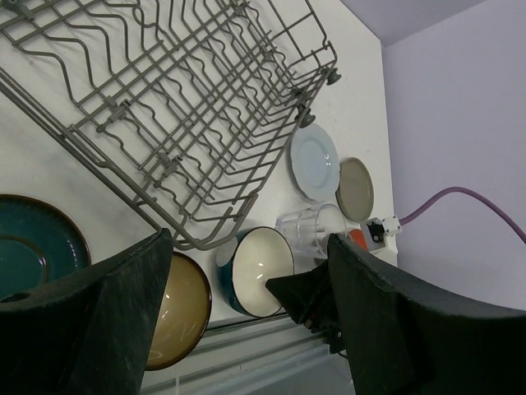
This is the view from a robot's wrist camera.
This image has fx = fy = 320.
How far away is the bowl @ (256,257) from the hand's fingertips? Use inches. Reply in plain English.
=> 12.2 in from the fingertips.
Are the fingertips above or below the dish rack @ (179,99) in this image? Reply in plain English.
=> The fingertips appear below the dish rack @ (179,99) in the image.
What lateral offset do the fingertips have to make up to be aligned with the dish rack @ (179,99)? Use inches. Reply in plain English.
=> Just about 4.2 in left.
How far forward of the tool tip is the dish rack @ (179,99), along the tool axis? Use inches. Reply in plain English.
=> I'd say 11.3 in.
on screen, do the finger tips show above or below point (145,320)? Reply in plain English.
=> In the shot, the finger tips are above point (145,320).
